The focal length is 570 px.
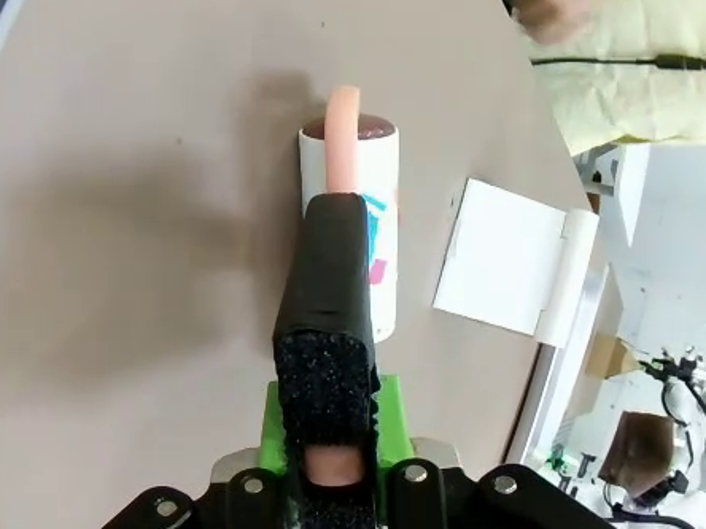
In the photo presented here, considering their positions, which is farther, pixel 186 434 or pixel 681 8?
pixel 681 8

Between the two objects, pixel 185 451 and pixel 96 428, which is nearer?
pixel 96 428

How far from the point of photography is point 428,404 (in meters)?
0.474

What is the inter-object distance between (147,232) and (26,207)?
51 mm

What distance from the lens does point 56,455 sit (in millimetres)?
183

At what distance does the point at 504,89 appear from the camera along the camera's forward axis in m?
0.455

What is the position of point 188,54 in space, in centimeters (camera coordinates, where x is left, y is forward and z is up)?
(6.0, 19.6, 7.8)

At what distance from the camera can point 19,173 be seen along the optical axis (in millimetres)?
153

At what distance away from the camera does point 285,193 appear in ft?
0.855

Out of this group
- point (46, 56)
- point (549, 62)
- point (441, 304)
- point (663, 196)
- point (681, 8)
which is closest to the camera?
point (46, 56)

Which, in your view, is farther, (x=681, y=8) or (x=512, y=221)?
(x=681, y=8)

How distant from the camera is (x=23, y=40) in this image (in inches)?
5.61

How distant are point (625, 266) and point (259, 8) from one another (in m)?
3.965

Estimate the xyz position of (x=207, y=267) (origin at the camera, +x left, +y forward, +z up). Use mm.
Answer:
(60, 231, -1)

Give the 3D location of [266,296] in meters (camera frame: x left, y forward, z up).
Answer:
(0.040, 0.266, -0.015)

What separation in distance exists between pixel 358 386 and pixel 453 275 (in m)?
0.322

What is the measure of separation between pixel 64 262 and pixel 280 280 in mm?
116

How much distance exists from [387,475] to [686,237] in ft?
13.302

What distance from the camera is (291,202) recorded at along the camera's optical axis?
0.875ft

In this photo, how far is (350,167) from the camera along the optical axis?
8.22 inches

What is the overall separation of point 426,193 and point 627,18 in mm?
423

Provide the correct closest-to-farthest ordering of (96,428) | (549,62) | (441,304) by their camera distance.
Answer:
(96,428)
(441,304)
(549,62)

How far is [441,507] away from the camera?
0.319ft
